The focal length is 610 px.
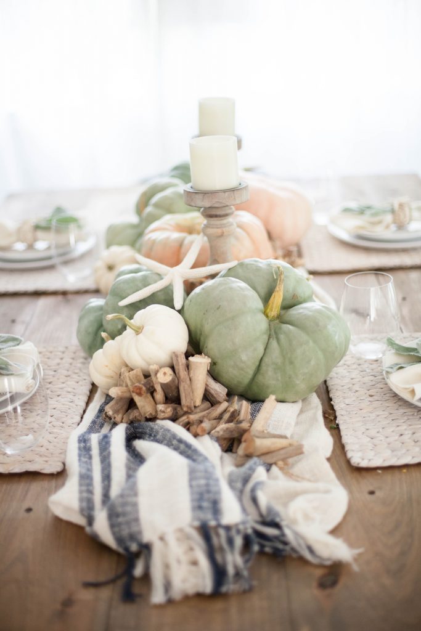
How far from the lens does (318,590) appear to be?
2.66 ft

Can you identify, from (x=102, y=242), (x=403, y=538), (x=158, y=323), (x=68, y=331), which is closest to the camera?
(x=403, y=538)

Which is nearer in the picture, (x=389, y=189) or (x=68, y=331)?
(x=68, y=331)

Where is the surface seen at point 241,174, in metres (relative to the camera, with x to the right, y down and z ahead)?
(0.11, -0.48, 2.09)

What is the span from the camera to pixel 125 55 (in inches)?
155

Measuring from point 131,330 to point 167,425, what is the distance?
0.71 feet

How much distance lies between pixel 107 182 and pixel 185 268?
10.6 feet

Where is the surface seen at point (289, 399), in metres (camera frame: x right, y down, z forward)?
(0.15, 0.16, 1.17)

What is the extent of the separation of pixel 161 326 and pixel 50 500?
0.36 meters

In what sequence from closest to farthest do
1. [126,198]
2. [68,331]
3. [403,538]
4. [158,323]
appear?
1. [403,538]
2. [158,323]
3. [68,331]
4. [126,198]

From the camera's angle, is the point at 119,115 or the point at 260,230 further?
the point at 119,115

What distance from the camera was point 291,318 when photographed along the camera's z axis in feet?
3.84

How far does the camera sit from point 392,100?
4.01 m

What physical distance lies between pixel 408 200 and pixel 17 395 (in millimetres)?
1431

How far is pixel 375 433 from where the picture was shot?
110 cm

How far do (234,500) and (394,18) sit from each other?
370cm

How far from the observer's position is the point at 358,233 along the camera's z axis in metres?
1.97

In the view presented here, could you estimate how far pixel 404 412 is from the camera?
3.78 feet

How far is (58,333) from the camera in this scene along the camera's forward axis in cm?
159

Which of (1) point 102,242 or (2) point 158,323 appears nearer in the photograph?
(2) point 158,323

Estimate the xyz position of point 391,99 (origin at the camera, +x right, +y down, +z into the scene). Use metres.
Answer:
(1.19, -1.41, 4.01)

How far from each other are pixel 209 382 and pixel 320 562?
388 millimetres

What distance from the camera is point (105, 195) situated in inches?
105
